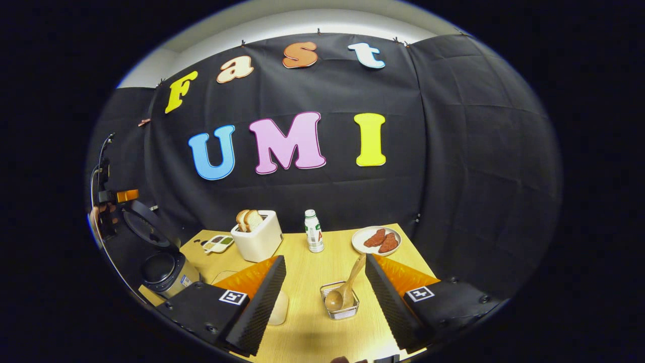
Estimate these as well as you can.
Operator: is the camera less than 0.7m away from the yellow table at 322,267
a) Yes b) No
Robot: a) Yes
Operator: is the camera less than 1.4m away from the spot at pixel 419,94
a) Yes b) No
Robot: a) Yes
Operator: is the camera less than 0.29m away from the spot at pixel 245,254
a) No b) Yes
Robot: a) No
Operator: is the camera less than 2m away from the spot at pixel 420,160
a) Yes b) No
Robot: a) Yes
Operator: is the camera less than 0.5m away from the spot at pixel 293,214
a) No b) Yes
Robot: a) No
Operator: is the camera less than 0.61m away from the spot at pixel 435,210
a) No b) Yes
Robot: a) No
